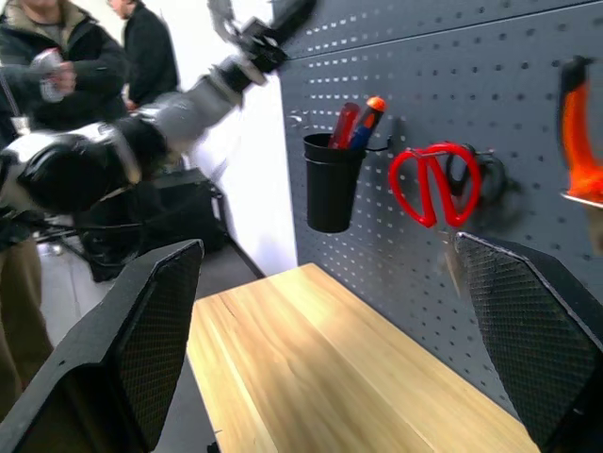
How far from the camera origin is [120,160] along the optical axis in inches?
13.48

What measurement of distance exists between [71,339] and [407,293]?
1.662ft

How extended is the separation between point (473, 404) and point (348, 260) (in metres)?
0.297

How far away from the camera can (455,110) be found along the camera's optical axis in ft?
1.207

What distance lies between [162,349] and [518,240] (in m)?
0.356

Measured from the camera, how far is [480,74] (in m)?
0.334

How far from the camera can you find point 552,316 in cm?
6.7

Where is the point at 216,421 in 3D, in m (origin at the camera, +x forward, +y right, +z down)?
(0.430, -0.094, 0.231)

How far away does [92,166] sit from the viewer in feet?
1.053

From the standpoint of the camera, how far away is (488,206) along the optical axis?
347 millimetres

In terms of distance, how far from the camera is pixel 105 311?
0.065 metres

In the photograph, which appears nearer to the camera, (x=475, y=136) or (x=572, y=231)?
(x=572, y=231)

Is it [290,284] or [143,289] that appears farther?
[290,284]

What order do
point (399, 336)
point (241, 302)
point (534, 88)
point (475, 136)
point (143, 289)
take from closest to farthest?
1. point (143, 289)
2. point (534, 88)
3. point (475, 136)
4. point (399, 336)
5. point (241, 302)

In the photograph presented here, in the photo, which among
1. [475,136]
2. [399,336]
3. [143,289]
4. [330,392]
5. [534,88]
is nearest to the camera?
[143,289]

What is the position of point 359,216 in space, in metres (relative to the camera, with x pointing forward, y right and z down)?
(0.581, 0.098, -0.011)

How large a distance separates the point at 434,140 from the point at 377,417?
315 mm

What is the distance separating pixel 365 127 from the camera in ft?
1.371

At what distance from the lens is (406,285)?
1.705 ft

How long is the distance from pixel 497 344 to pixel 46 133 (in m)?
0.371

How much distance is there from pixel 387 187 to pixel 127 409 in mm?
463

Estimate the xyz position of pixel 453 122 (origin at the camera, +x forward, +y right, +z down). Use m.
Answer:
(0.374, 0.159, -0.102)

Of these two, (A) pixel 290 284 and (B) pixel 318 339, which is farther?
(A) pixel 290 284
